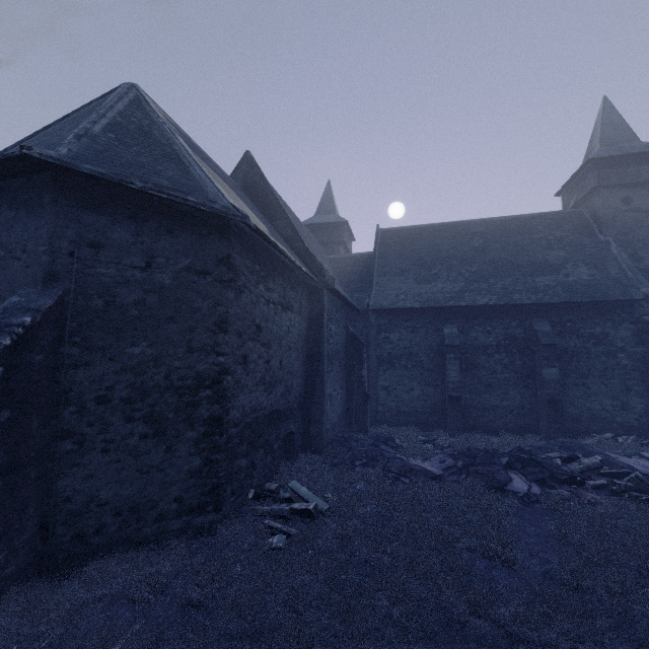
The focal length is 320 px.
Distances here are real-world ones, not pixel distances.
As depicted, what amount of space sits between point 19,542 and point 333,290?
11.1 metres

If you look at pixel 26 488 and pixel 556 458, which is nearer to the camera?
pixel 26 488

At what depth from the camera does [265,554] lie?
6000 mm

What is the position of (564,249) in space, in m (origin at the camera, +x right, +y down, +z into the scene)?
(13.56, -4.21, 18.34)

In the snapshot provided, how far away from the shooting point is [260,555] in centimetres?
602

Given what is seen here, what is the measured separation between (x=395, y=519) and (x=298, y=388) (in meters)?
5.62

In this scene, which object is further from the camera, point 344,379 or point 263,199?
point 344,379

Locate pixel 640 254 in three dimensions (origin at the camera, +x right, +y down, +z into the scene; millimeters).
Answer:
(17263, -3852, 17734)

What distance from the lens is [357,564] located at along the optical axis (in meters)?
6.00

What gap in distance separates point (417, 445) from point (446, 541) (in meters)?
7.45

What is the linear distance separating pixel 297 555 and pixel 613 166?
24427 millimetres

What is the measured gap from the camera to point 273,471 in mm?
9812

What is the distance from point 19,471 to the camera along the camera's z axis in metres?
5.06

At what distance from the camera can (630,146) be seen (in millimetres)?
18406

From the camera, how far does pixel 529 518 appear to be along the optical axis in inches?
320

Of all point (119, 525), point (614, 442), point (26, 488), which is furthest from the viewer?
point (614, 442)

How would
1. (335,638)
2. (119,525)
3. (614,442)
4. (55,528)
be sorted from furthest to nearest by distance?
1. (614,442)
2. (119,525)
3. (55,528)
4. (335,638)

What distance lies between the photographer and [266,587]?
5.17 meters

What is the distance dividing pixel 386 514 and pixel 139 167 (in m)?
9.68

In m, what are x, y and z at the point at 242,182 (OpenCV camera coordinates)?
(-3.80, -6.63, 15.11)

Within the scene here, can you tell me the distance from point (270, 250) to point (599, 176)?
65.7 ft

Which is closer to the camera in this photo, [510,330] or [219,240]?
[219,240]

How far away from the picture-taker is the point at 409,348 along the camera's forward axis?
18.2m
